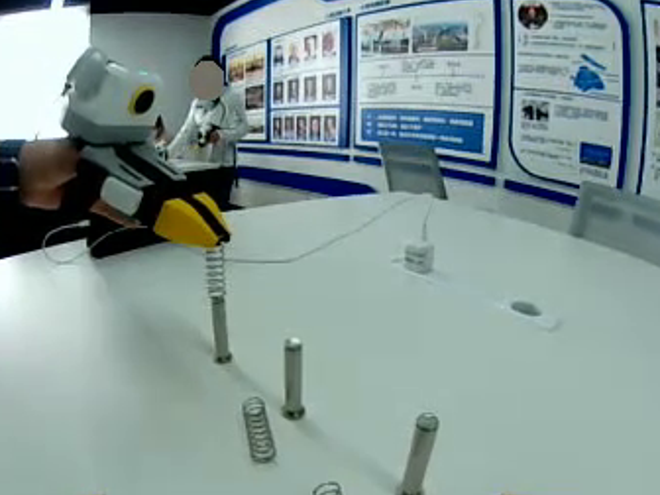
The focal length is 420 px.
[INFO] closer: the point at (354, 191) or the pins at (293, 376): the pins at (293, 376)
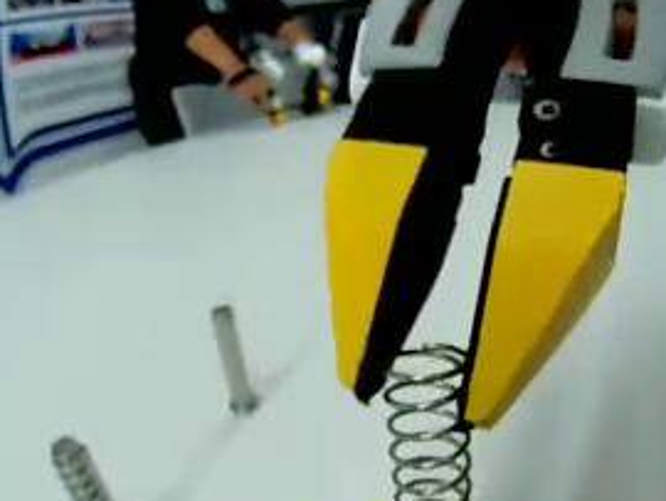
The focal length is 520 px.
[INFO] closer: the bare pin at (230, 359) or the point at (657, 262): the bare pin at (230, 359)
